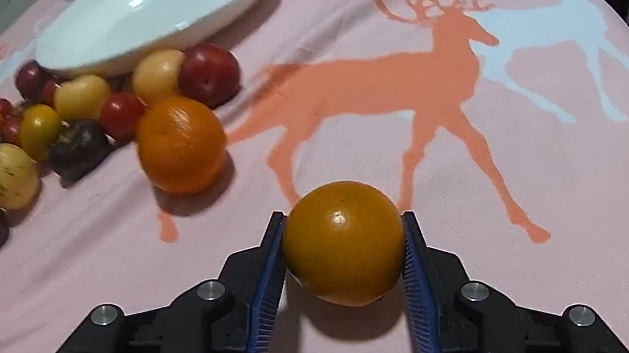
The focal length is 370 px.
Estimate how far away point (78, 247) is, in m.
0.142
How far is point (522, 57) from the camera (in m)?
0.208
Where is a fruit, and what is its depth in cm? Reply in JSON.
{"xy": [343, 241], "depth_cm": 9.7}
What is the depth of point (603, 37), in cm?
20.7
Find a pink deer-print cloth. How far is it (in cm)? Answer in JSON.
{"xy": [423, 56], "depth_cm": 22.2}
